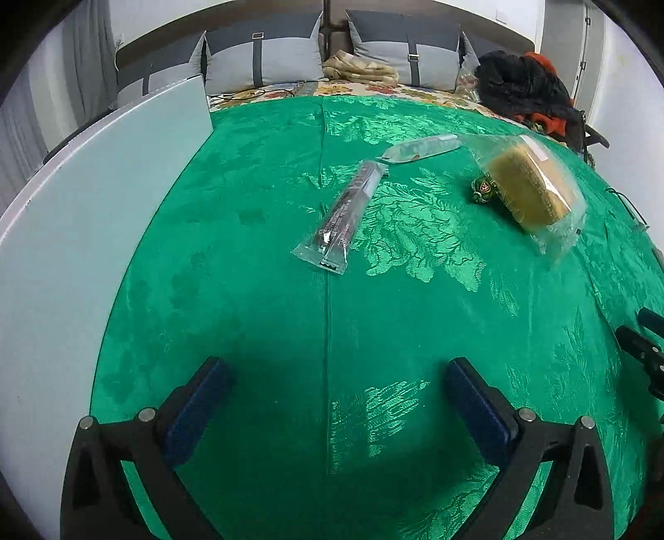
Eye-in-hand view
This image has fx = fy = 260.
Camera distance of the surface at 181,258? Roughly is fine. 0.15 m
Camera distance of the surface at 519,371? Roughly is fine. 0.10 m
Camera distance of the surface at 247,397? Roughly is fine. 0.10 m
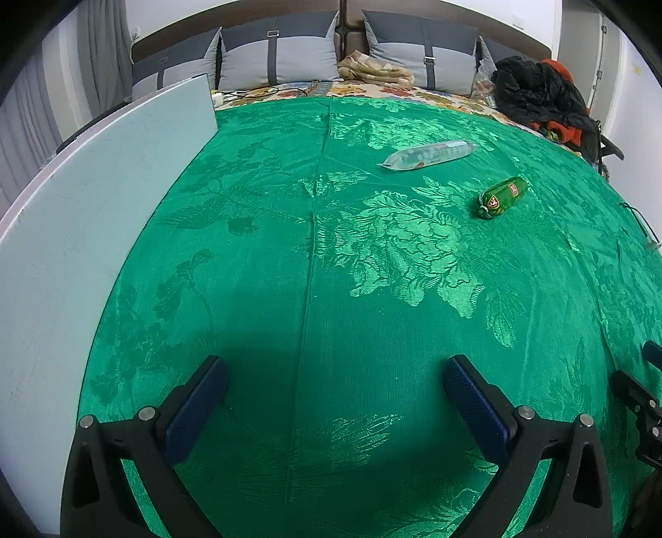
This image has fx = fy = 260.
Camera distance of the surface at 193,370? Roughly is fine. 0.11 m
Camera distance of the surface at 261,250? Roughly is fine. 0.15 m
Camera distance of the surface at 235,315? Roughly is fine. 0.13 m
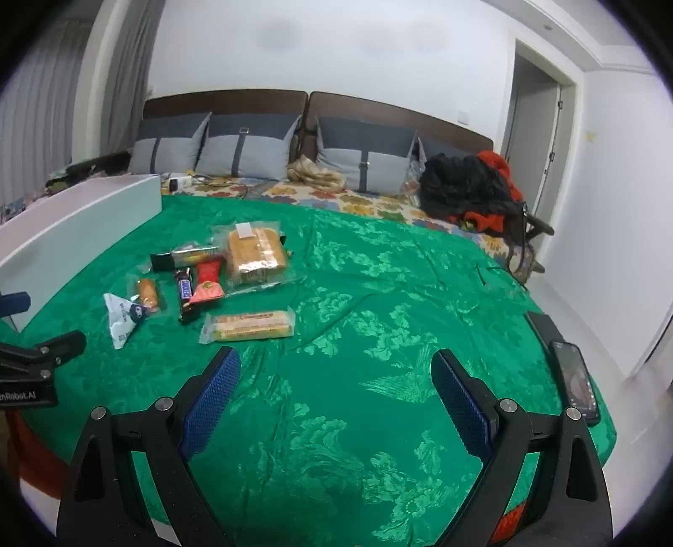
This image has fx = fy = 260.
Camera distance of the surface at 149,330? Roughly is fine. 0.22 m
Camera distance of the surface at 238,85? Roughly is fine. 1.22 m
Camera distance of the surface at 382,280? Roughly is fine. 0.39 m
